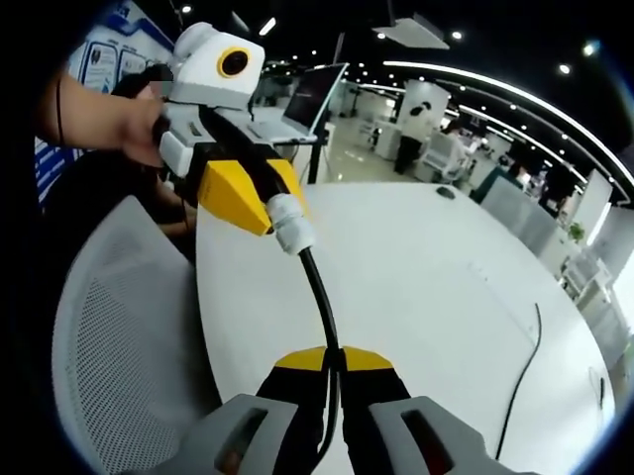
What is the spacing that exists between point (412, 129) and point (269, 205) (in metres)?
3.705

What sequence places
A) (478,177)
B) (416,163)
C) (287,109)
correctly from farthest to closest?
1. (478,177)
2. (416,163)
3. (287,109)

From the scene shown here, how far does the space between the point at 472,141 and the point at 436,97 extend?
249.1 centimetres

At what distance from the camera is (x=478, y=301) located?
0.363 m

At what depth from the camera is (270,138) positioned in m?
0.486

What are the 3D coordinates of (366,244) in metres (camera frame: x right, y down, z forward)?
(0.084, -0.003, 0.442)

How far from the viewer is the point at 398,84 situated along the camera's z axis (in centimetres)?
424.9

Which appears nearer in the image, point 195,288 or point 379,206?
point 195,288

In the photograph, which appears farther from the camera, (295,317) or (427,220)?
(427,220)

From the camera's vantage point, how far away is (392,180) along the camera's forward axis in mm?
3109

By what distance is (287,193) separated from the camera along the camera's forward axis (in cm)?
11.8

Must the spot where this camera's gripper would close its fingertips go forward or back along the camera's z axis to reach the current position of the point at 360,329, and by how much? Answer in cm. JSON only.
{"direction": "forward", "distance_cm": 16.2}

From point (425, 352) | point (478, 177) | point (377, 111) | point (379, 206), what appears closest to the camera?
point (425, 352)

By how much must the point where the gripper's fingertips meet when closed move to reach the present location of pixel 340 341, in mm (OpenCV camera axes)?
(15, 69, 142)

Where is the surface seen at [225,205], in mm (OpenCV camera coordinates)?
(-52, -21, 98)

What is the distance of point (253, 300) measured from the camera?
29.3 centimetres

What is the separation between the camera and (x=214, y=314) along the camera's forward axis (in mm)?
259

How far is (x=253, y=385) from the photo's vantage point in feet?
0.652

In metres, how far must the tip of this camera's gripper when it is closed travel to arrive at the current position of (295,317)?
0.173

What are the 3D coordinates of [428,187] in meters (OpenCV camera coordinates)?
(0.467, -0.271, 0.857)

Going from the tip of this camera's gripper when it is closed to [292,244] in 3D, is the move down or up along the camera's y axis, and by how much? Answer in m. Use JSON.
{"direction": "up", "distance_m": 0.063}

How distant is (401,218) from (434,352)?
1.287 ft

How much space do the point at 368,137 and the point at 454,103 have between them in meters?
2.918

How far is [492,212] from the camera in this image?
84.8cm

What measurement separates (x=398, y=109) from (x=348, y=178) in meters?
3.472

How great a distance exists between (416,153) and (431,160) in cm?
64.6

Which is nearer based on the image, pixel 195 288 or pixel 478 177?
pixel 195 288
